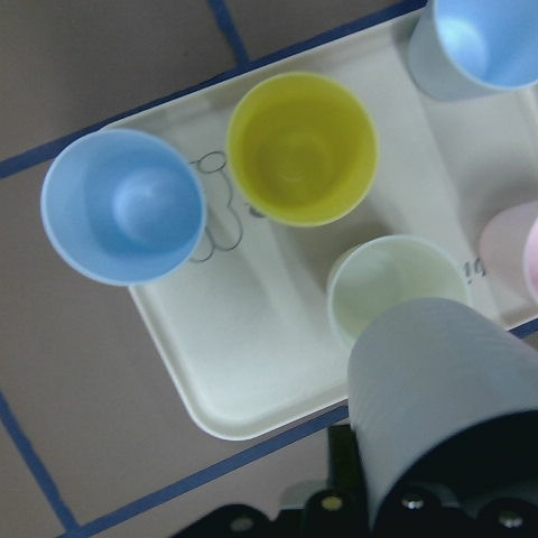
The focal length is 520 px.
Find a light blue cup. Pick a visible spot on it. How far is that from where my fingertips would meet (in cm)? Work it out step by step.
Where the fingertips would meet: pixel (357, 457), depth ≈ 16.0 cm
Light blue cup: pixel (123, 206), depth ≈ 32.3 cm
Ahead = object depth - fingertip depth = 32.3 - 16.0 = 16.3 cm
Right of the fingertips ≈ -13.2 cm
Down from the fingertips ≈ -9.8 cm
Straight-line distance = √(ahead² + right² + down²) = √(16.3² + (-13.2)² + (-9.8)²) = 23.2 cm
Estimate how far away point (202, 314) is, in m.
0.340
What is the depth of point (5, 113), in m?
0.314
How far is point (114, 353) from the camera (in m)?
0.338
